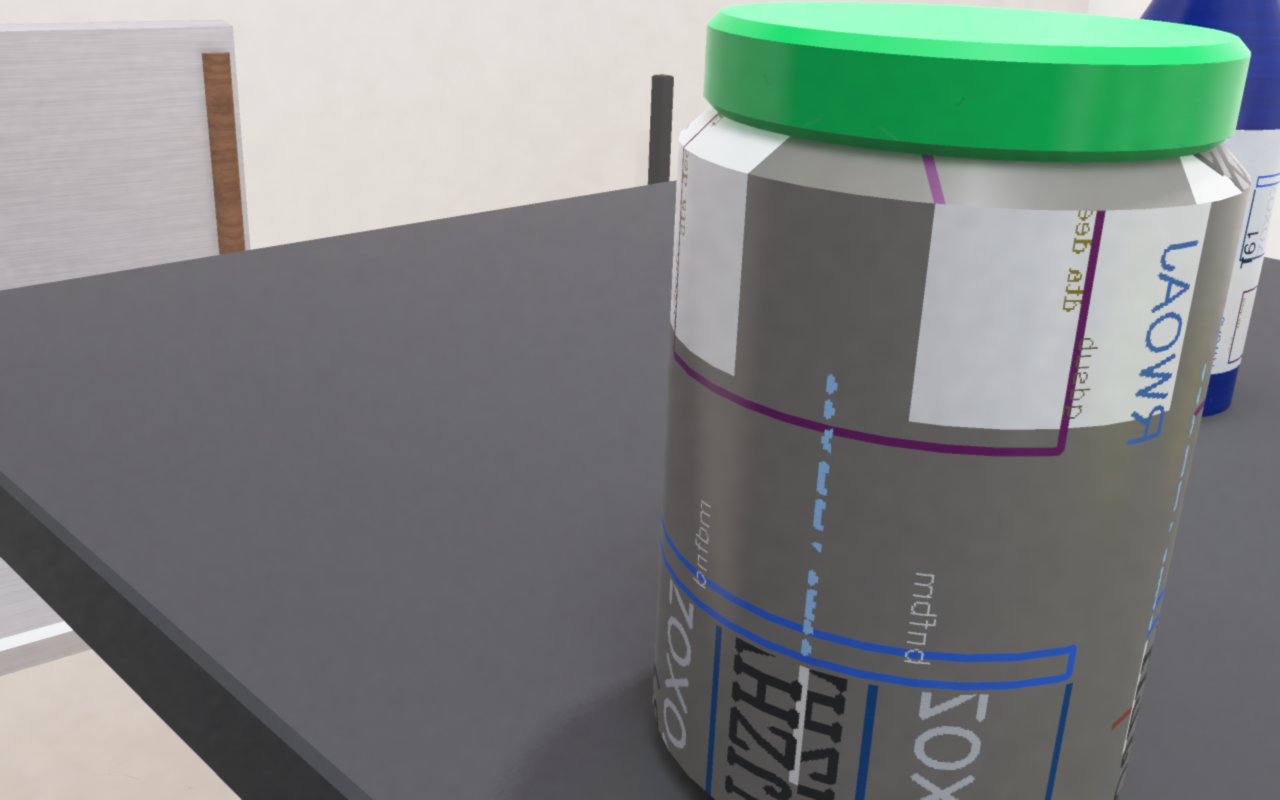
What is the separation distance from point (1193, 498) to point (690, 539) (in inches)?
8.05

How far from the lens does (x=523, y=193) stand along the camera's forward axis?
117.02 inches

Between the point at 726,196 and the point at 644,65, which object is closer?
the point at 726,196

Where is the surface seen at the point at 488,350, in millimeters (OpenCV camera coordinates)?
(-54, -18, 446)

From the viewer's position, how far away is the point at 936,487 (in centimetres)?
17.6

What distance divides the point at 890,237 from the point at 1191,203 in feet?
0.135

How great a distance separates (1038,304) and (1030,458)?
2.2 cm

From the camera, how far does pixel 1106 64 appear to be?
0.522 feet

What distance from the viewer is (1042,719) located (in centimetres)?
19.3

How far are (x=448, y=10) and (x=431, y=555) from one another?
2.587m

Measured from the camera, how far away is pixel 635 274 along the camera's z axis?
0.546 metres

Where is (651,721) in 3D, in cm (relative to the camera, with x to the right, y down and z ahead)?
(0.2, 6.3, 24.4)

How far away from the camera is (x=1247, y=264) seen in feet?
1.289

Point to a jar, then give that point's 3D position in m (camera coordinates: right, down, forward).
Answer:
(935, 392), at (0.040, -0.001, 0.172)

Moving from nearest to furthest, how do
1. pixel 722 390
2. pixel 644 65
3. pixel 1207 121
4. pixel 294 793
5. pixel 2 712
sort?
pixel 1207 121
pixel 722 390
pixel 294 793
pixel 2 712
pixel 644 65

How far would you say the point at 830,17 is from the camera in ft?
0.627

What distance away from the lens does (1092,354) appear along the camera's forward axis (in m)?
0.170

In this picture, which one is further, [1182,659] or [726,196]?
[1182,659]
